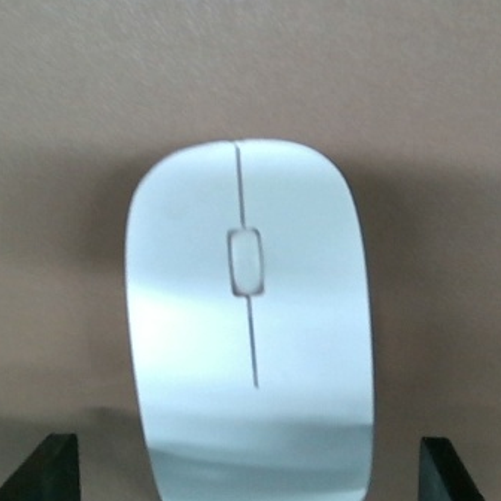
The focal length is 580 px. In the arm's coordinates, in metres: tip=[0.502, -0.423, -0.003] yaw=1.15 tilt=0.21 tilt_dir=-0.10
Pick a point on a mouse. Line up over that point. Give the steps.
Mouse: at (249, 334)
Going straight down, the gripper lands at: (250, 450)
Gap right in the picture ≈ 0.002 m
Gap up in the picture ≈ 0.042 m
Picture right, in the arm's axes = (cos(yaw), sin(yaw)) = (cos(1.15), sin(1.15)) = (0.408, 0.913)
Picture up, in the arm's axes = (-sin(yaw), cos(yaw)) = (-0.913, 0.408)
Move = gap right × picture right + gap up × picture up = 0.002 × (0.408, 0.913) + 0.042 × (-0.913, 0.408) = (-0.038, 0.019) m
Target = tip + move = (0.502, -0.423) + (-0.038, 0.019) = (0.464, -0.404) m
Distance to move = √((-0.038)² + 0.019²) = 0.042 m
Lined up to begin with (within 0.02 m)? 0.042 ≥ 0.02, so no
